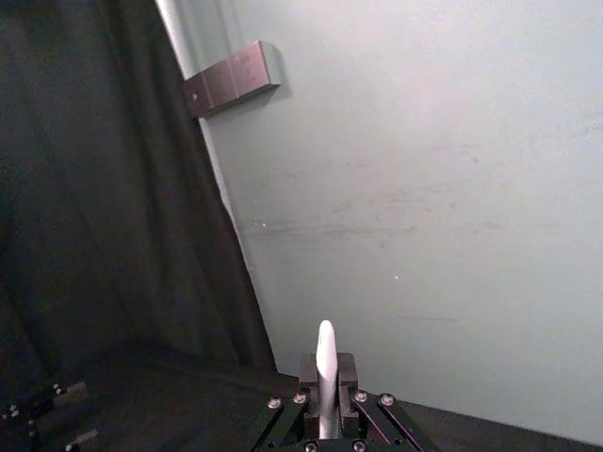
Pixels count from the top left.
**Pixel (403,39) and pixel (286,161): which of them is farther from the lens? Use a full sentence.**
Between pixel (403,39) and pixel (286,161), the one lying at greater depth is pixel (286,161).

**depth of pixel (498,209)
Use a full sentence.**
The depth at pixel (498,209) is 617 millimeters.

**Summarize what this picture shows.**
A black gripper with a pale, narrow tip points toward a scuffed, light grey panel that has a dark rectangular piece on its edge, with black fabric to the left.

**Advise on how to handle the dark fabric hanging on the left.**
Grasp a loose fold gently and move it slowly so the fabric doesn't snag.

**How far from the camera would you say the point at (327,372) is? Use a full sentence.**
Looking through the camera, the point at (327,372) is about 149 millimeters away.

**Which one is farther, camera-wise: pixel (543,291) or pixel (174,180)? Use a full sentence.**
Seen from the camera, of pixel (543,291) and pixel (174,180) the further one is pixel (174,180).

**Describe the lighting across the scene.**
Bright on the right, dark on the left

